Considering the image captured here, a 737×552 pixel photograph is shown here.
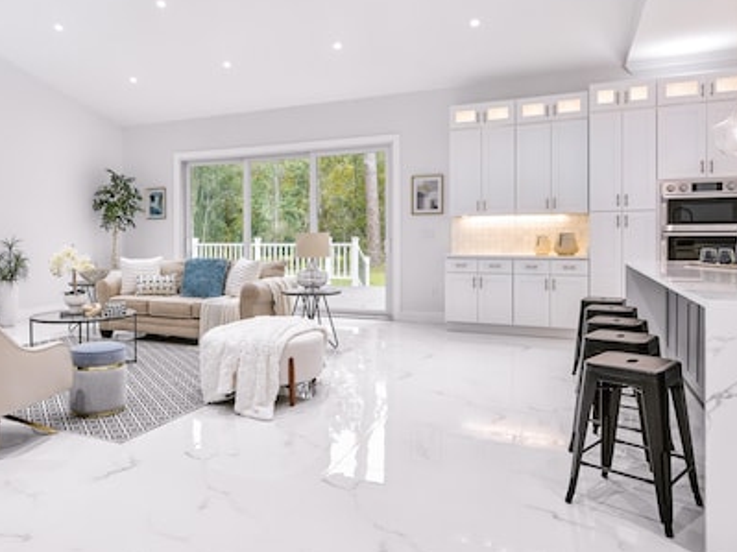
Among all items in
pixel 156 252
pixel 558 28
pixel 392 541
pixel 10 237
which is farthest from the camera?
pixel 156 252

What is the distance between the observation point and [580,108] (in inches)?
265

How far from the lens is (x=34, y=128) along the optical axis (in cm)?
770

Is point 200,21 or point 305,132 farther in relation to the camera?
point 305,132

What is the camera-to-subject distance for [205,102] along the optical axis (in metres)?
8.28

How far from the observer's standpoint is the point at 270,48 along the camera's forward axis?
677 cm

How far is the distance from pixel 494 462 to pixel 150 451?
1.79m

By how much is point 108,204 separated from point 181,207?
3.61ft

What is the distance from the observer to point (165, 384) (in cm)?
453

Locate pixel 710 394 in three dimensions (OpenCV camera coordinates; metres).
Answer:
(1.19, 0.41, 2.37)

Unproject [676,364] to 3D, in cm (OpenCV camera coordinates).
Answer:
(126, 36, 275)

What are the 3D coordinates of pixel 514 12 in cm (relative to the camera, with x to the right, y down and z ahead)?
(136, -253, 593)

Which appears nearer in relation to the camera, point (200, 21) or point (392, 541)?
point (392, 541)

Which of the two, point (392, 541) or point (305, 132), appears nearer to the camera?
point (392, 541)

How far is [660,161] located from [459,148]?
2000 millimetres

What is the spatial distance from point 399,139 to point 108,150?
4639mm

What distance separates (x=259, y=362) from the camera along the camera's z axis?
13.0ft

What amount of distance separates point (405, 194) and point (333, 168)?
116 cm

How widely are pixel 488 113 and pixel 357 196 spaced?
2051 mm

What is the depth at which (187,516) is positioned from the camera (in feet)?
8.05

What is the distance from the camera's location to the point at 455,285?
718cm

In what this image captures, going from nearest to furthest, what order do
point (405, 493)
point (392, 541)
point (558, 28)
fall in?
point (392, 541) → point (405, 493) → point (558, 28)

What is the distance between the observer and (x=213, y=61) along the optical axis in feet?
23.4
